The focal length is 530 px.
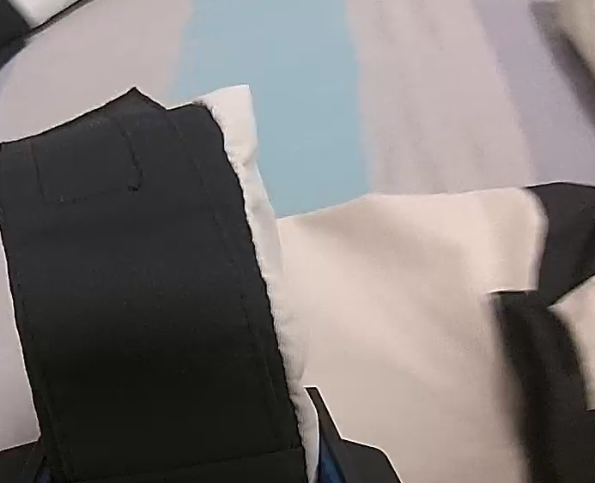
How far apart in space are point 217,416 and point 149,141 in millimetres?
54

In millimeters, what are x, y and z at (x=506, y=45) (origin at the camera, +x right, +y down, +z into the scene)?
(220, -198, 485)

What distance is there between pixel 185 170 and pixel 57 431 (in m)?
0.055

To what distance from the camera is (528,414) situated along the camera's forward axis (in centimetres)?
26.7

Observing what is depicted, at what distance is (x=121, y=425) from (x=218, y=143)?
0.187 ft

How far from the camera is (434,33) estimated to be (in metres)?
0.475

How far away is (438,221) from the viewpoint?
32.5 centimetres

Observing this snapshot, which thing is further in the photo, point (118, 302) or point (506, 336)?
point (506, 336)

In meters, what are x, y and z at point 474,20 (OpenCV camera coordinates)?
(0.193, -0.228, 0.498)

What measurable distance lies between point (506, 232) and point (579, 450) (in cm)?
14.9

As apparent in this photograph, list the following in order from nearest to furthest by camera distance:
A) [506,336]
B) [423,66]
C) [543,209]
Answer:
[506,336], [543,209], [423,66]

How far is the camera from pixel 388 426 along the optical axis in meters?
0.267

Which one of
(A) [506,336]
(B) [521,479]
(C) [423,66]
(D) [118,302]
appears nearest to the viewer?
(D) [118,302]

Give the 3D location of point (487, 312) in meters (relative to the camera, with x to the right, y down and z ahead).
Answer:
(0.116, 0.040, 0.303)

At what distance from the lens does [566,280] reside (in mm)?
326

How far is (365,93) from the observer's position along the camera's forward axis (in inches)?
16.39

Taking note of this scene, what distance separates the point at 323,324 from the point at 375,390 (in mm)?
47

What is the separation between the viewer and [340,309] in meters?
0.298

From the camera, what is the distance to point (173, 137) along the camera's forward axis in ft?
0.333

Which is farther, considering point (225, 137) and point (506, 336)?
point (506, 336)

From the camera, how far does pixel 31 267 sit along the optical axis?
8.7 cm

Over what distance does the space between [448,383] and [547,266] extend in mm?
114
